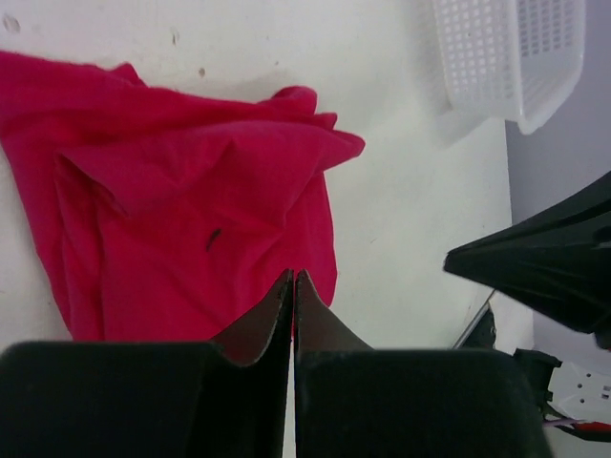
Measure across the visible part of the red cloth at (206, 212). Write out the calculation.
Actual span ≈ 21.4 cm
Opposite edges: (20, 193), (331, 225)
Span in the image = sqrt((331 - 20)^2 + (225 - 193)^2) = 313 px
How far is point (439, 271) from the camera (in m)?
0.544
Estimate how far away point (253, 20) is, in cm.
28.8
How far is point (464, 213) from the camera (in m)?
0.581
